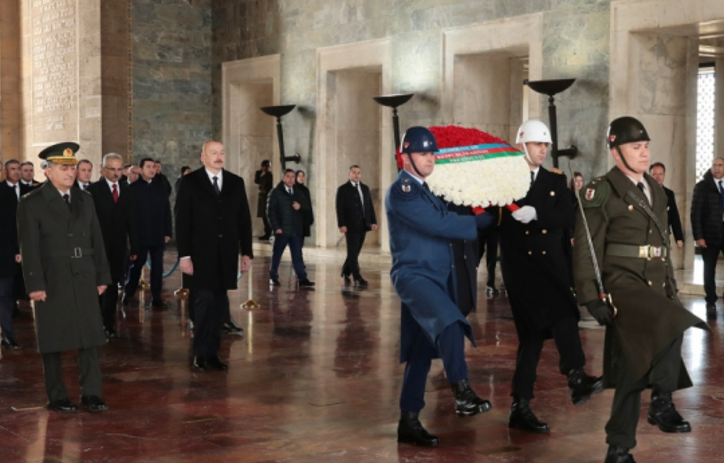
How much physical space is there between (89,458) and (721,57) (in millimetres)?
14099

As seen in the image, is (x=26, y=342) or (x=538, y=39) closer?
(x=26, y=342)

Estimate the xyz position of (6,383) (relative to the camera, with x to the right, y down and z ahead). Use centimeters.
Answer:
(-234, 99, 700)

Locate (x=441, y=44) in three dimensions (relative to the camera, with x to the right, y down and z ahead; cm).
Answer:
(120, -279, 1585)

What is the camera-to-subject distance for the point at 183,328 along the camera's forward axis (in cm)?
955

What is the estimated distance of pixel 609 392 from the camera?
6616 mm

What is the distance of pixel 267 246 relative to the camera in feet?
62.6

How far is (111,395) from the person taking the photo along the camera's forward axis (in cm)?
663

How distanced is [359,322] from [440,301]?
4.73 meters

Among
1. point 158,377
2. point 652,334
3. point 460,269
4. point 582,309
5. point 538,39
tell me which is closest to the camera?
point 652,334

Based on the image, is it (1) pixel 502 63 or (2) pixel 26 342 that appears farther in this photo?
(1) pixel 502 63

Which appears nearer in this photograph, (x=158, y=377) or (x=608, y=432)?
(x=608, y=432)

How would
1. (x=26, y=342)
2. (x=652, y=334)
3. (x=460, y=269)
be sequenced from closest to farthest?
(x=652, y=334) < (x=460, y=269) < (x=26, y=342)

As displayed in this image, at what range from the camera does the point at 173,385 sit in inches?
272

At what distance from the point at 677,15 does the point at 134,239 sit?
708 cm

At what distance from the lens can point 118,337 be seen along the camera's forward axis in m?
9.03

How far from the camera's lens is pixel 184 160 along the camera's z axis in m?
21.0

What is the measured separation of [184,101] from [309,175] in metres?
3.61

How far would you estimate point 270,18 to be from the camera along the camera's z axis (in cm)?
1951

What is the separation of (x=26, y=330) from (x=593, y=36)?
26.5 feet

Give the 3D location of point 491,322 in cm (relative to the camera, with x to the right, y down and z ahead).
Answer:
(119, 84, 975)

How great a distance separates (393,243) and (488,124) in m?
11.2

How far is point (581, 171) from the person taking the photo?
13941mm
